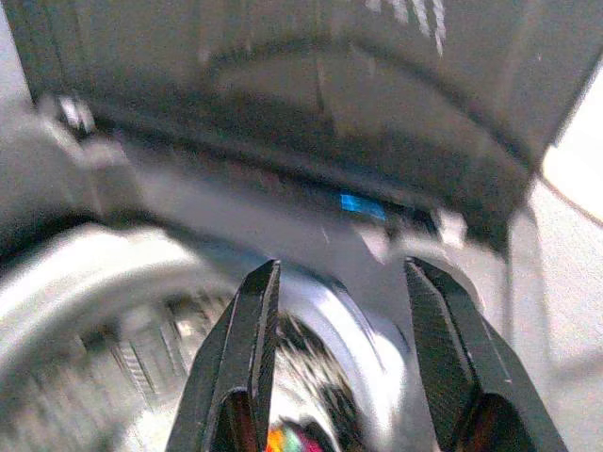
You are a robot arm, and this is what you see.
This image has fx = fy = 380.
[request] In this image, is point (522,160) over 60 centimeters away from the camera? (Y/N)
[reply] N
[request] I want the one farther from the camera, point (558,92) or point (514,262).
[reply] point (514,262)
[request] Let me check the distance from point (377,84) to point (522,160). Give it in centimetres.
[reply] around 9.9 centimeters
